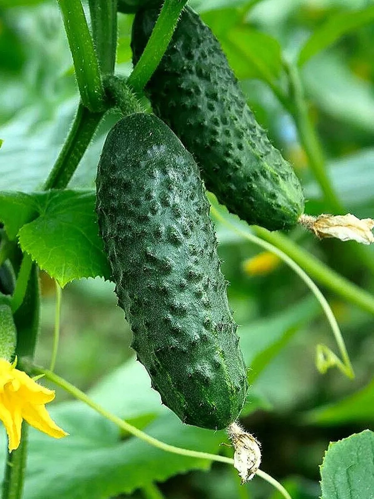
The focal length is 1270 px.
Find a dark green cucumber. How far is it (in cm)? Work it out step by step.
Position in the image: (168, 270)
Endpoints: (129, 115), (213, 427)
Apparent size = sqrt((213 - 129)**2 + (427 - 115)**2) = 323 px
True size ~ 10.8 cm
Depth = focal length * true size / apparent size = 1270 * 10.8 / 323 = 42.5 cm
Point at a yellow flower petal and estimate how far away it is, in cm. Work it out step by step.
Position in the image: (42, 421)
Endpoints: (24, 406), (65, 436)
Apparent size = sqrt((65 - 24)**2 + (436 - 406)**2) = 51 px
True size ~ 1.6 cm
Depth = focal length * true size / apparent size = 1270 * 1.6 / 51 = 39.8 cm
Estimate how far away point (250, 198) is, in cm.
46.1
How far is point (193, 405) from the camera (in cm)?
41.4
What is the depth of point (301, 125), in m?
0.69
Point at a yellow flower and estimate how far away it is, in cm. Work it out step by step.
Position in the image: (261, 264)
Endpoints: (242, 269), (279, 258)
Apparent size = sqrt((279 - 242)**2 + (269 - 258)**2) = 39 px
True size ~ 2.0 cm
Depth = focal length * true size / apparent size = 1270 * 2.0 / 39 = 65.1 cm
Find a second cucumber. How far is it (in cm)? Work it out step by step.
Position in the image: (218, 124)
Endpoints: (146, 10), (282, 227)
Apparent size = sqrt((282 - 146)**2 + (227 - 10)**2) = 256 px
True size ~ 9.4 cm
Depth = focal length * true size / apparent size = 1270 * 9.4 / 256 = 46.6 cm
